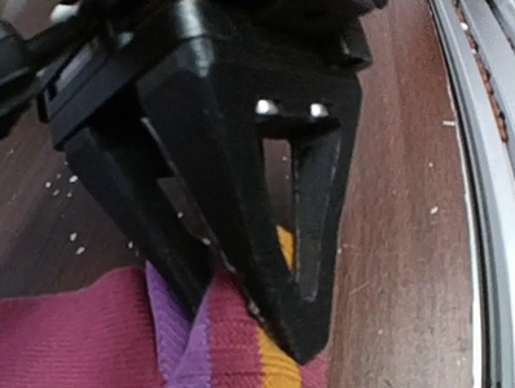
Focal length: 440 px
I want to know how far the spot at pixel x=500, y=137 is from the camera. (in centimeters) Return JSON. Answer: {"result_cm": 19.1}
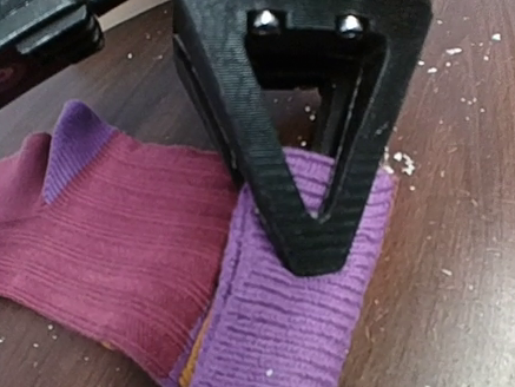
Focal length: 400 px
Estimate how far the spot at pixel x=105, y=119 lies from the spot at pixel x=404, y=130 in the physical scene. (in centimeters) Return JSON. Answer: {"result_cm": 14.7}
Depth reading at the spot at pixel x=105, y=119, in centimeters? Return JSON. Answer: {"result_cm": 19.7}
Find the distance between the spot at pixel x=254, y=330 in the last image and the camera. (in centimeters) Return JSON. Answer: {"result_cm": 8.9}
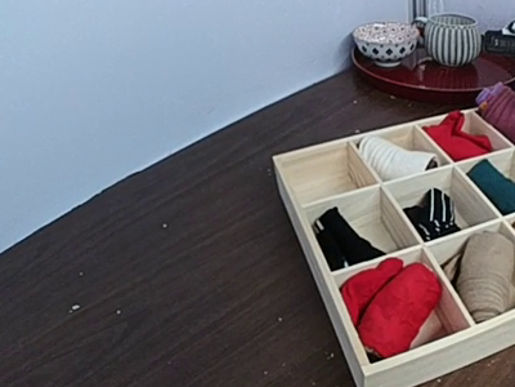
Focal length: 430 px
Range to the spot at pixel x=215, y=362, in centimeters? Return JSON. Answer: {"result_cm": 34.0}
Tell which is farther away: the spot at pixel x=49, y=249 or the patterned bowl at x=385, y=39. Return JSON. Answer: {"result": "patterned bowl at x=385, y=39"}
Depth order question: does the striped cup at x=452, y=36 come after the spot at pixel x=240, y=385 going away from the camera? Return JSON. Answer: {"result": true}
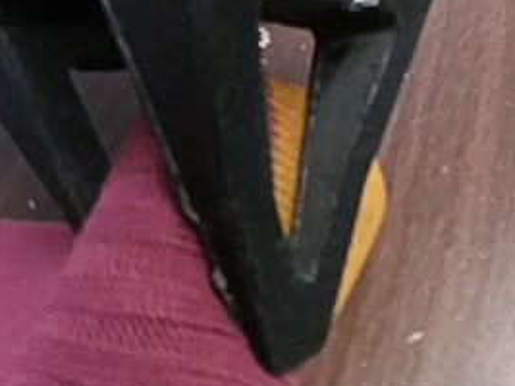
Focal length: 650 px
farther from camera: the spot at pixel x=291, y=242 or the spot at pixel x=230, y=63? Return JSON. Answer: {"result": "spot at pixel x=291, y=242"}
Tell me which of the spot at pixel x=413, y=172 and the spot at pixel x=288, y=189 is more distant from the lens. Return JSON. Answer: {"result": "spot at pixel x=413, y=172"}
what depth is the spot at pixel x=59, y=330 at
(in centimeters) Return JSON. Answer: {"result_cm": 9.2}
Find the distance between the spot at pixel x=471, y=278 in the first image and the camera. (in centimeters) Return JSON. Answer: {"result_cm": 14.3}
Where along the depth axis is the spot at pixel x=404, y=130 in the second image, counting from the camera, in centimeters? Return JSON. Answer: {"result_cm": 14.9}
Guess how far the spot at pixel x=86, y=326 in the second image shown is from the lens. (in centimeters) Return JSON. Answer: {"result_cm": 12.0}
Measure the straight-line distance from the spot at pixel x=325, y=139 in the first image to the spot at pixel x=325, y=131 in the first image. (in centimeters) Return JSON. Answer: {"result_cm": 0.2}
